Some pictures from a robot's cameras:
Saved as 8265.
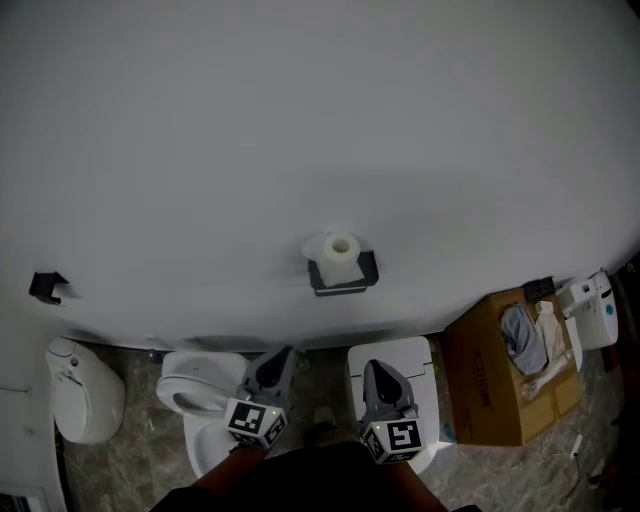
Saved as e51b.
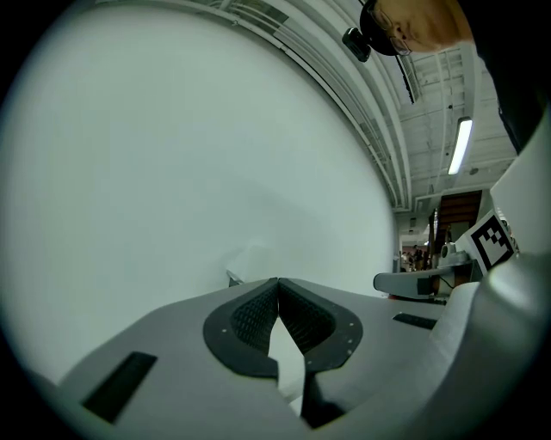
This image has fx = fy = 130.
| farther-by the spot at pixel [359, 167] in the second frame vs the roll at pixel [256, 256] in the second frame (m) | 0.77 |
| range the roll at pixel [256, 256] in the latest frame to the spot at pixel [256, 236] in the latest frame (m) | 0.06 |
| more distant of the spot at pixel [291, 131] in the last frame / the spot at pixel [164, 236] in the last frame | spot at pixel [291, 131] in the last frame |
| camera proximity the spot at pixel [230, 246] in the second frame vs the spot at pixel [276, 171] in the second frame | spot at pixel [230, 246] in the second frame |
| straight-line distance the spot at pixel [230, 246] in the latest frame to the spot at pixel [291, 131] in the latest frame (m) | 0.55 |
